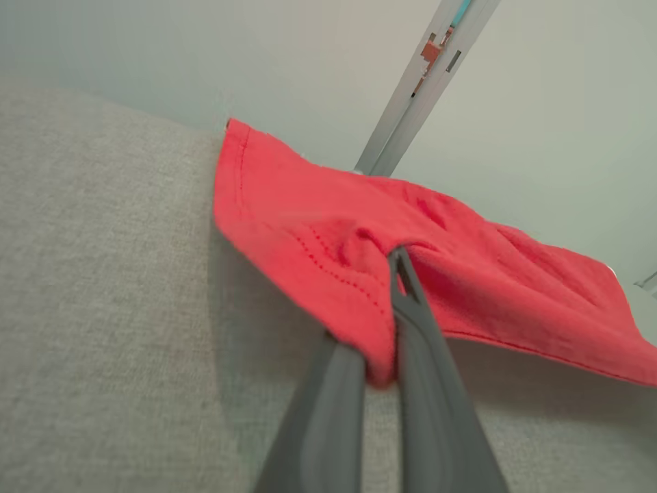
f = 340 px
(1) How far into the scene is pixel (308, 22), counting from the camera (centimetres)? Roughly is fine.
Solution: It's about 48 cm away.
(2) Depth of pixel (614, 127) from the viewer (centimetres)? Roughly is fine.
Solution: About 59 cm from the camera.
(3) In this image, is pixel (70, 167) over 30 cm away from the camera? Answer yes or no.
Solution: No
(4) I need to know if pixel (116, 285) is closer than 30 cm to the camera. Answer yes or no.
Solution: Yes
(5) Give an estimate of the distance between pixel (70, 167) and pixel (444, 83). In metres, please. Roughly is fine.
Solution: About 0.53 m, straight-line.
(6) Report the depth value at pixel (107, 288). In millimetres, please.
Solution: Depth: 152 mm.
